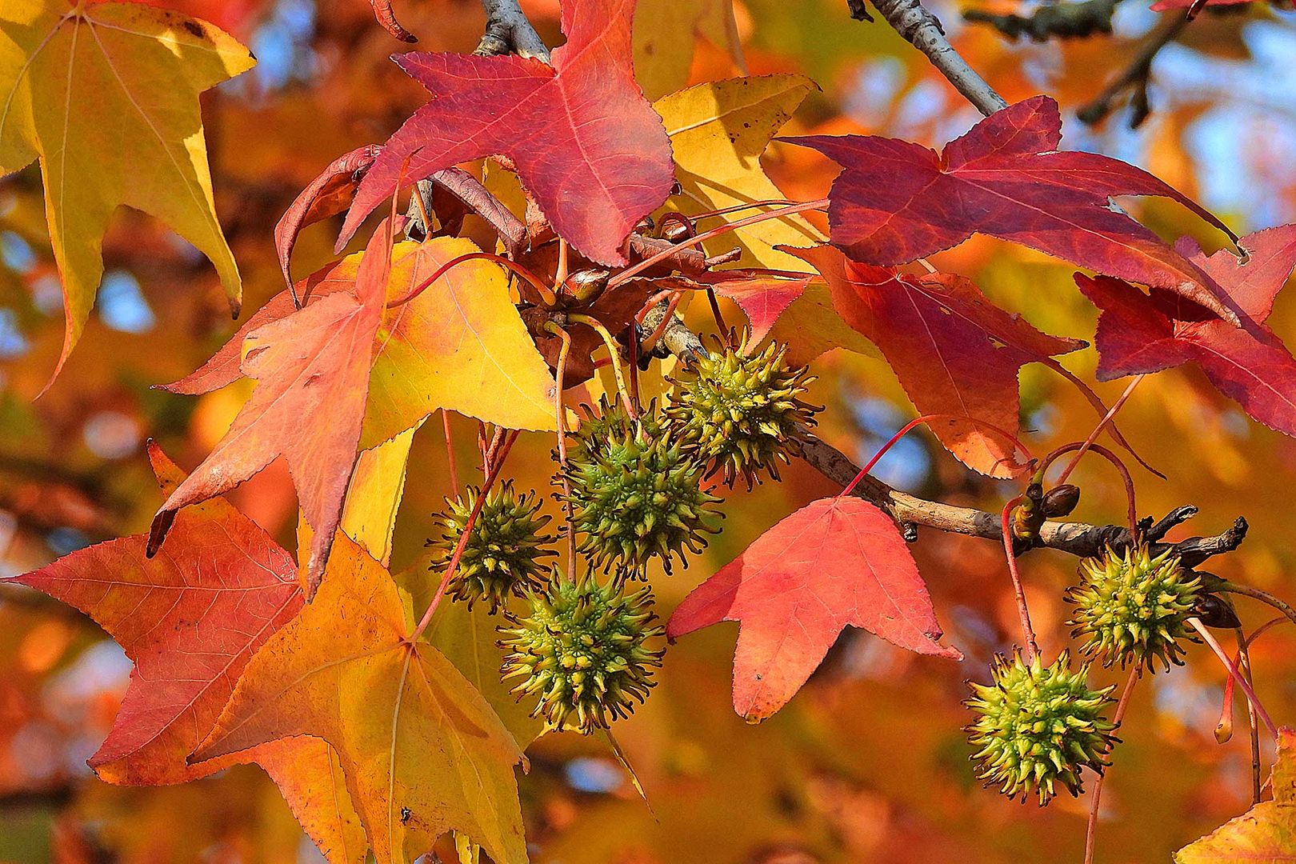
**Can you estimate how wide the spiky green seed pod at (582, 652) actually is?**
I'd say 0.032 meters.

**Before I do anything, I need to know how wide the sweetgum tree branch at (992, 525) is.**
Around 0.008 meters, I'd say.

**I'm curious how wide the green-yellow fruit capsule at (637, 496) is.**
Probably around 0.034 meters.

